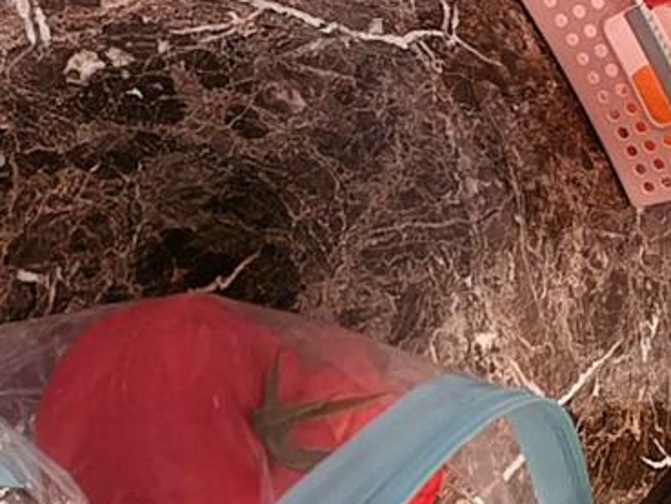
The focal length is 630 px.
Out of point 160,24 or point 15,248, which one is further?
point 160,24

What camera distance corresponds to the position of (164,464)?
0.12m

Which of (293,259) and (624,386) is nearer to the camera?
(293,259)

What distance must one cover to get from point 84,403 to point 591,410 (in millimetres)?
325

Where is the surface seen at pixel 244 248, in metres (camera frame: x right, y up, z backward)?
(-0.035, 0.001, -0.238)

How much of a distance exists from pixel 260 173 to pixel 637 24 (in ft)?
0.86

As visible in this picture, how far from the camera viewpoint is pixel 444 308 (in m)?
0.29

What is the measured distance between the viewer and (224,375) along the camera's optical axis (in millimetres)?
130

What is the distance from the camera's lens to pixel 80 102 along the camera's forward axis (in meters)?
0.21

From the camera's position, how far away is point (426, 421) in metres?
0.09

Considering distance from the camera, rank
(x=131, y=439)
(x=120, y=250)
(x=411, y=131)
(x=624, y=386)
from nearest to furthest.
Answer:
(x=131, y=439), (x=120, y=250), (x=411, y=131), (x=624, y=386)

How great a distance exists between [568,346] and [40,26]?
0.32 metres

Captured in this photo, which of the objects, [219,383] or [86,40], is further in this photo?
[86,40]

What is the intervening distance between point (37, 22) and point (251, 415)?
17.1 centimetres

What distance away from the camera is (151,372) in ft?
0.42

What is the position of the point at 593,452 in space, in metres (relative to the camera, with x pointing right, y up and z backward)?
(0.164, -0.121, -0.355)

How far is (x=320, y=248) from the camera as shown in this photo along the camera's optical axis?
0.850ft

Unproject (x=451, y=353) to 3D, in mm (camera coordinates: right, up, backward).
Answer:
(56, -48, -293)

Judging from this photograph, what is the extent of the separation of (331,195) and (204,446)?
164mm

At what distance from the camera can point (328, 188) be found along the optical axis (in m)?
0.27

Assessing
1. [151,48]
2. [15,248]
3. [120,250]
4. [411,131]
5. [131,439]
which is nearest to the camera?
[131,439]

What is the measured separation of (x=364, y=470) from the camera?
0.261 ft

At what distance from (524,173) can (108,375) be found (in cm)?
29.0
